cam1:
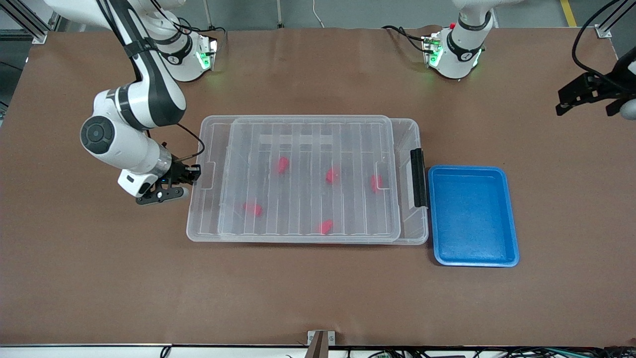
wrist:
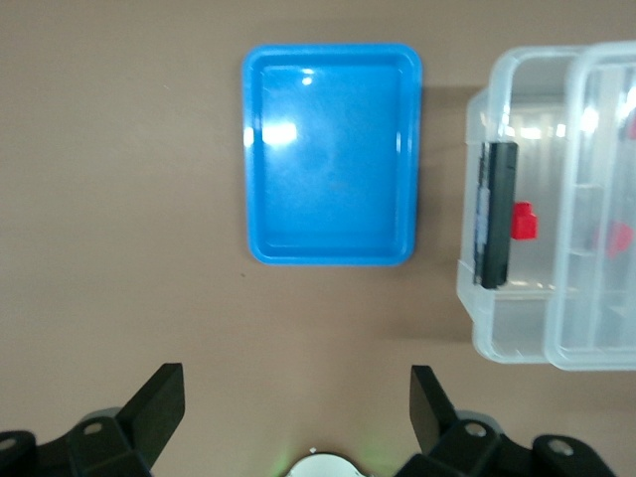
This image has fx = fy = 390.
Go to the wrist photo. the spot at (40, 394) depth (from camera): 0.72 m
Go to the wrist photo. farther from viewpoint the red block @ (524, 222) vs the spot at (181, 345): The spot at (181, 345)
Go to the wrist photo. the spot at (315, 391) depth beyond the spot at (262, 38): 0.12 m
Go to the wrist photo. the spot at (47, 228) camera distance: 0.65 m
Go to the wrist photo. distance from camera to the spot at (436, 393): 0.13 m
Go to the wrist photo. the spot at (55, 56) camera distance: 0.59 m
